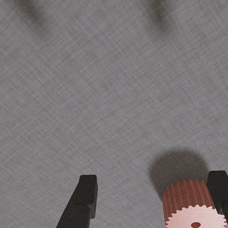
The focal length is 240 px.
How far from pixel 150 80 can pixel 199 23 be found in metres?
0.03

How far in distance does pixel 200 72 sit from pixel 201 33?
19mm

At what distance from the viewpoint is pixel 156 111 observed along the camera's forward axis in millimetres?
131

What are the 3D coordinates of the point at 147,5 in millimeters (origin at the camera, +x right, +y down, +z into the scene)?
(14, -46, 104)

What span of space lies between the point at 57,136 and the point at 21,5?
7.0 centimetres

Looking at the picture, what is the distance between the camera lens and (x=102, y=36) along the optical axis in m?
0.11

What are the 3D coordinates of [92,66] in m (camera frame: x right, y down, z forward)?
(-0.010, -0.023, 0.120)

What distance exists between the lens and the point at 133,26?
4.29 inches

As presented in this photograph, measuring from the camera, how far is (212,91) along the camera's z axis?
12.2cm

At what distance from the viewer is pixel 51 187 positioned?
16.6cm

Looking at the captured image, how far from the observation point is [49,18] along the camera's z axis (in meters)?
0.11

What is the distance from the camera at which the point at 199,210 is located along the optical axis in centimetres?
14.0

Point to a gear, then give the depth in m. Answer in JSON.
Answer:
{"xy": [190, 206], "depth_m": 0.139}

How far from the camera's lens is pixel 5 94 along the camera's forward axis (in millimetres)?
131

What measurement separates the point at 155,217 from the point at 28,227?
9.7cm
